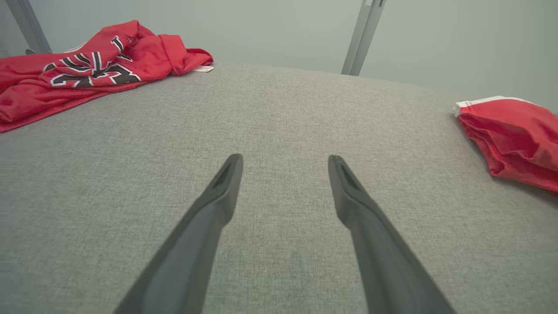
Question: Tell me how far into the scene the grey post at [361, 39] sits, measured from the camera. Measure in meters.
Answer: 0.687

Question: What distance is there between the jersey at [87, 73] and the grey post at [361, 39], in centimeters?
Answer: 71.8

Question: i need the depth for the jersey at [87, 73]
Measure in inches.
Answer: 10.0

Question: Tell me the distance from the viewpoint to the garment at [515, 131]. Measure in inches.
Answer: 9.3

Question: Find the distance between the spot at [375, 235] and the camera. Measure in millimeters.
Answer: 66

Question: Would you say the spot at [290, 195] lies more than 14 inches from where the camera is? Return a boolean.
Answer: False

